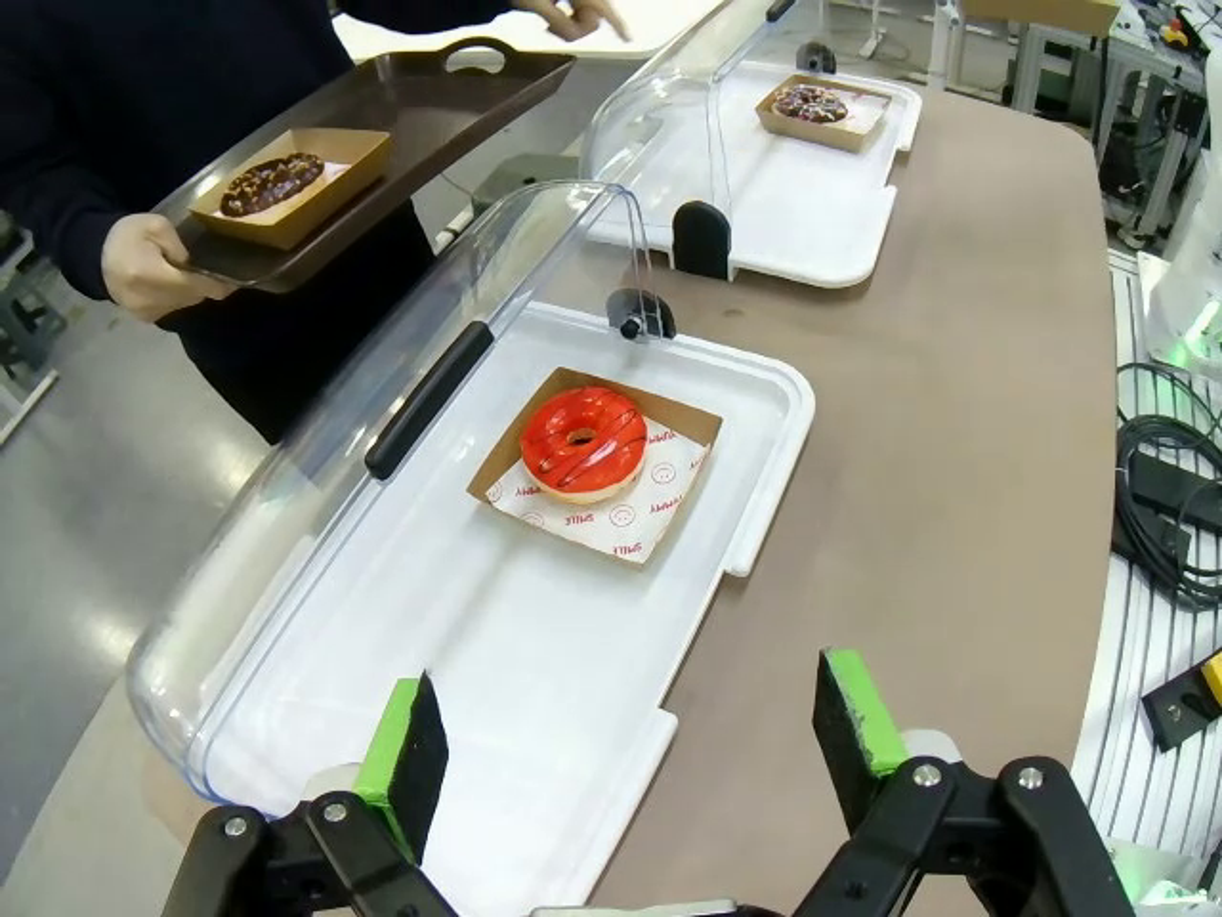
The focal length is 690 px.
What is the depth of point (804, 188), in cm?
68.4
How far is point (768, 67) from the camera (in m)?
0.845
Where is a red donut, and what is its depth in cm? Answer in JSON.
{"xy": [583, 440], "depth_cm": 49.4}
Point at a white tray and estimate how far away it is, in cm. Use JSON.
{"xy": [554, 644], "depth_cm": 43.9}
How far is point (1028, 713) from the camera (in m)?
0.368
